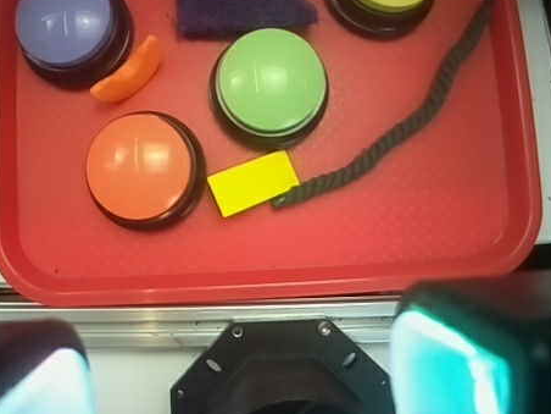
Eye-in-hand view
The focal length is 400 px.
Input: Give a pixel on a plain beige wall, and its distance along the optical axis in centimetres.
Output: This image doesn't seem to have a plain beige wall in it.
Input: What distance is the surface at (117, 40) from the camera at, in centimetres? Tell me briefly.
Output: Approximately 27.9 cm.
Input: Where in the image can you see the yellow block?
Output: (252, 183)
